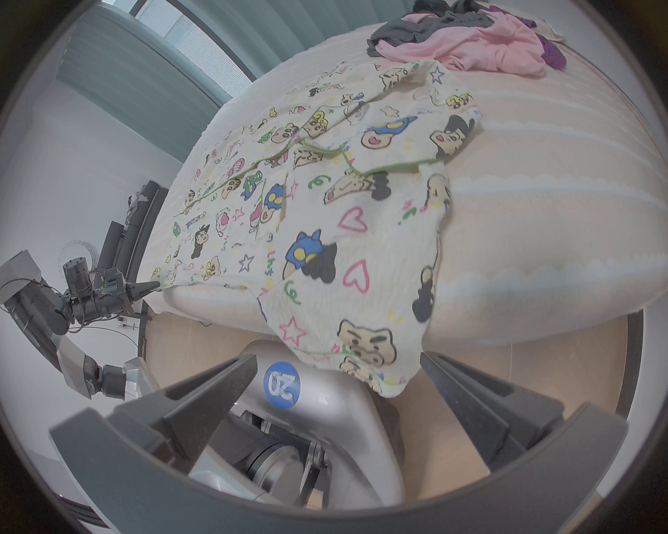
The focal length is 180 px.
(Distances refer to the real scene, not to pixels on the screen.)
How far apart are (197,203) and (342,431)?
0.549 meters

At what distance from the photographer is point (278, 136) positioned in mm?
254

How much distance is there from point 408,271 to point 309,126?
24.1 cm

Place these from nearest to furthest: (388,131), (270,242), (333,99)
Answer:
(388,131) < (270,242) < (333,99)

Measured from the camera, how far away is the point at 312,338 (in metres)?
0.157

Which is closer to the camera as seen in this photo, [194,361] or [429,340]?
[429,340]

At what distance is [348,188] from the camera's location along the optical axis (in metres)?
0.138

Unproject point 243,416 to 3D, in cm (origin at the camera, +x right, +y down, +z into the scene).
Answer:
(-22.6, 37.9, 34.2)

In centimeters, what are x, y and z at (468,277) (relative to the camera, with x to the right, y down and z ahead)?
(9.0, 0.8, 10.2)

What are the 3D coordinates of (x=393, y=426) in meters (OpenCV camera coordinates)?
(0.137, 0.363, 0.309)

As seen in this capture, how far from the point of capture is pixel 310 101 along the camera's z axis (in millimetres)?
243

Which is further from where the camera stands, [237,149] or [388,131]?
[237,149]

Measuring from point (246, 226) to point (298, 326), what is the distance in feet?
0.461

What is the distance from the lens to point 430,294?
0.107 metres

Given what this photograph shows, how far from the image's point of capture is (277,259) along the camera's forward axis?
0.163m

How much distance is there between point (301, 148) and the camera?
0.198 metres

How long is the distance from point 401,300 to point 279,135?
310 millimetres

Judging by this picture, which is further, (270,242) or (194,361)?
(194,361)

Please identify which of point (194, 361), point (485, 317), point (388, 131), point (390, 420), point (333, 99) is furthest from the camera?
point (194, 361)

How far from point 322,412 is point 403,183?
1.206 feet

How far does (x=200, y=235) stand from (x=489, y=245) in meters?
0.392

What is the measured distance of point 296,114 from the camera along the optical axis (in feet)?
0.822

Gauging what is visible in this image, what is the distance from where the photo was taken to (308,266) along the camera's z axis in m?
0.144
